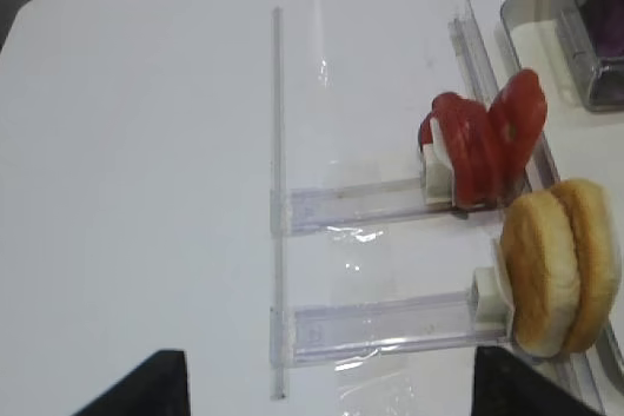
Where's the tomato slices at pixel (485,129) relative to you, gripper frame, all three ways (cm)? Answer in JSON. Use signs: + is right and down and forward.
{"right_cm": 10.7, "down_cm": -0.9, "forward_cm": 28.2}
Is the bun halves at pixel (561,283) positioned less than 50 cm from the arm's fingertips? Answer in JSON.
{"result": true}
